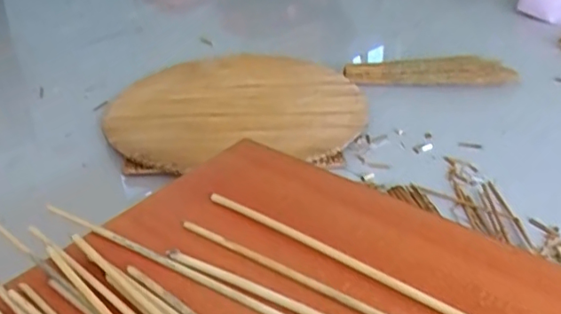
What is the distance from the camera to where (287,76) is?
55.22 inches

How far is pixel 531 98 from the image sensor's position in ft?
4.244

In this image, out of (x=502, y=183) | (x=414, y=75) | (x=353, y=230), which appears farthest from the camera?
(x=414, y=75)

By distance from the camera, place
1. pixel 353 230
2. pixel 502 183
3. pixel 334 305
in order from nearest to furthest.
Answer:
pixel 334 305 → pixel 353 230 → pixel 502 183

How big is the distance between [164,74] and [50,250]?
3.125ft

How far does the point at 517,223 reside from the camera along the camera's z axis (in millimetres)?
909

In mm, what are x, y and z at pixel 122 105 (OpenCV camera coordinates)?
(-355, -116, 1247)

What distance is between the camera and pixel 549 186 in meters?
1.008

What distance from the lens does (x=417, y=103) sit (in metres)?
1.283

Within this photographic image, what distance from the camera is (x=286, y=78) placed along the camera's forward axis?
1394 mm

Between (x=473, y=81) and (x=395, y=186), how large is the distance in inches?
19.49

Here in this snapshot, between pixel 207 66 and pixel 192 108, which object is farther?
pixel 207 66

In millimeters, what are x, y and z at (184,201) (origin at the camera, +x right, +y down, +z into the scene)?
(-107, 50, 617)

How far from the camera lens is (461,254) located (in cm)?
52.7

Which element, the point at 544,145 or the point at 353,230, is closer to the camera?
the point at 353,230

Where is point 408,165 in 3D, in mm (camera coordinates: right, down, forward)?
(252, 17, 1095)

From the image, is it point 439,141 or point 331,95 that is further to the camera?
point 331,95

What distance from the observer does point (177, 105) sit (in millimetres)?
1213

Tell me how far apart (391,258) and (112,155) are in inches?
31.43

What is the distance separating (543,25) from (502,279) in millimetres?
1483

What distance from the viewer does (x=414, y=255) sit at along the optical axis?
53.2 cm

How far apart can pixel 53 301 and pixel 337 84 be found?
0.964 meters

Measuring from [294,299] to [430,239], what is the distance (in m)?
0.155
